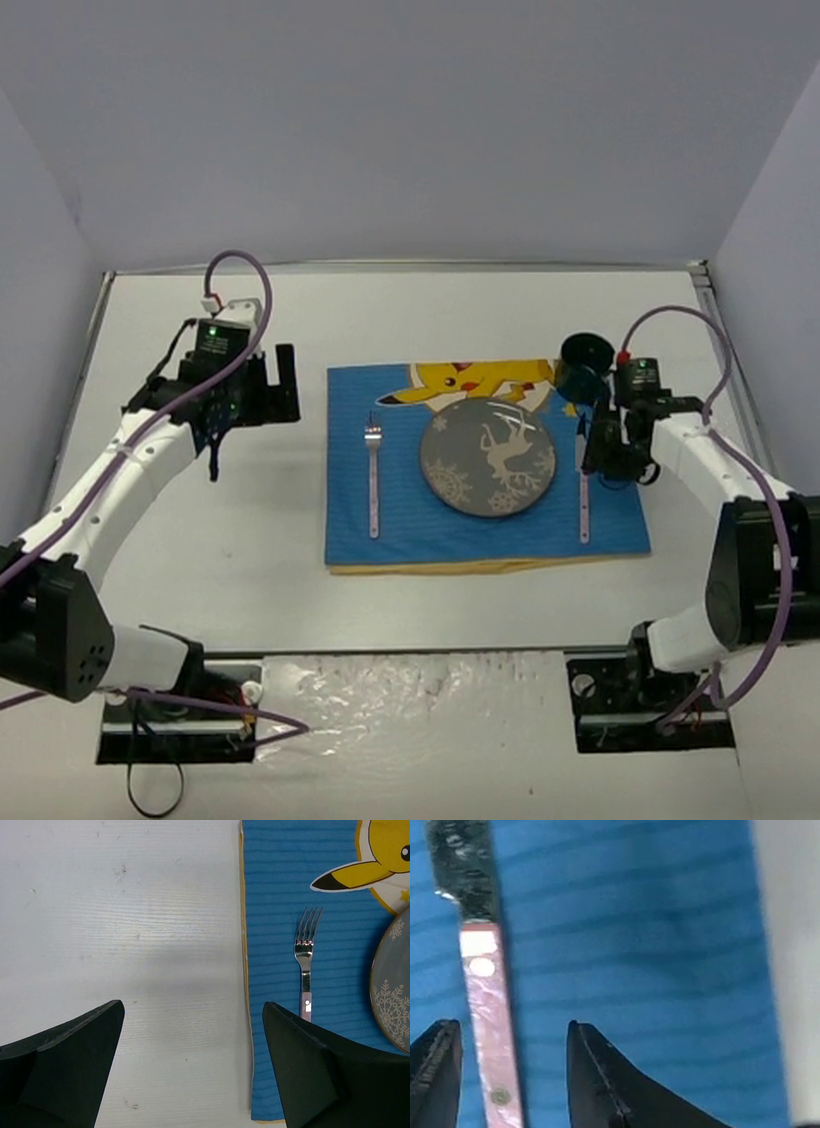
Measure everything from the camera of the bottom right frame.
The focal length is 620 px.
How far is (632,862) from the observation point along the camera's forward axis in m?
0.163

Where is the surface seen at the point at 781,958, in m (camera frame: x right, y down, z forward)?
(0.046, -0.005, 0.182)

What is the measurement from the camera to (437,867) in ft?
0.538

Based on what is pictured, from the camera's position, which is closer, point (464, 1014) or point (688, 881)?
point (688, 881)

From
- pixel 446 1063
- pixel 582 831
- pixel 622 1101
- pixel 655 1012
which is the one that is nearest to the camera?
pixel 622 1101

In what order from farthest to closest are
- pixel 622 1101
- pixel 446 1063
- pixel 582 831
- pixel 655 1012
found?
pixel 655 1012
pixel 582 831
pixel 446 1063
pixel 622 1101

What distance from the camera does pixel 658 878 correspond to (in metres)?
0.162

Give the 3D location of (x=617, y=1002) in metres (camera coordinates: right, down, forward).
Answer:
(0.000, 0.008, 0.181)

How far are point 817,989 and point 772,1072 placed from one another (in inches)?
1.07

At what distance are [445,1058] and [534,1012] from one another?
0.195ft

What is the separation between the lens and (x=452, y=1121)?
0.463 feet

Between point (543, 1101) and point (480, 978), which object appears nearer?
point (480, 978)

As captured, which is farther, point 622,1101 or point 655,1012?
point 655,1012

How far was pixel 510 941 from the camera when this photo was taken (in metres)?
0.174

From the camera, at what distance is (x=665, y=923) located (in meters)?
0.168

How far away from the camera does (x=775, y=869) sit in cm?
17.0

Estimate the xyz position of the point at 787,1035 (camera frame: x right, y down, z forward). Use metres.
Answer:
(0.050, 0.018, 0.194)

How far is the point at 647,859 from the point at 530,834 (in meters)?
0.031

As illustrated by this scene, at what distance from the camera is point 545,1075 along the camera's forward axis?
7.66 inches

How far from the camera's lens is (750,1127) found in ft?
0.650

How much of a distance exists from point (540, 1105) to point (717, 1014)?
2.51 inches

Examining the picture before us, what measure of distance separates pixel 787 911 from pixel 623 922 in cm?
4.5

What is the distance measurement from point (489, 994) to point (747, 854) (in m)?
0.080
